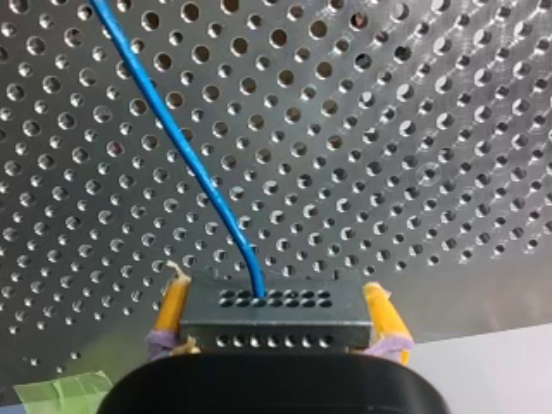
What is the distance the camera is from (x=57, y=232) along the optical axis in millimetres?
314

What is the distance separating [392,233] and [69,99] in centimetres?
20.0

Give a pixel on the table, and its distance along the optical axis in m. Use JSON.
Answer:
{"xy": [461, 130], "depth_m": 0.290}

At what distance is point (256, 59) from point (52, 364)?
258mm

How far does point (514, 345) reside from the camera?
0.365m

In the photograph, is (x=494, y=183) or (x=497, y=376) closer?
(x=494, y=183)

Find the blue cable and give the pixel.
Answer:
(178, 144)

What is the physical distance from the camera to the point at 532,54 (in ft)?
0.888

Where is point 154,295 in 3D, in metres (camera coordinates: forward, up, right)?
(0.338, -0.058, -0.080)

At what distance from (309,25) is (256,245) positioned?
13.3 centimetres

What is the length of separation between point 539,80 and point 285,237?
0.164 m

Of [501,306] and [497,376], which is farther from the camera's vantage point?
[497,376]

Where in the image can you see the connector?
(278, 314)

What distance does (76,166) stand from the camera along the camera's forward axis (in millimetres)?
294

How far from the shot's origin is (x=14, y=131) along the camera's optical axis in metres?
0.284

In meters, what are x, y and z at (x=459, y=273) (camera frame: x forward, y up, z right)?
(0.334, -0.043, 0.118)

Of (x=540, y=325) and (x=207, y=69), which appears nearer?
(x=207, y=69)

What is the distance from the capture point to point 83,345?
14.04 inches

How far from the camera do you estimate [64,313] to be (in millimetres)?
343

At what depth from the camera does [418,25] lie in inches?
10.35
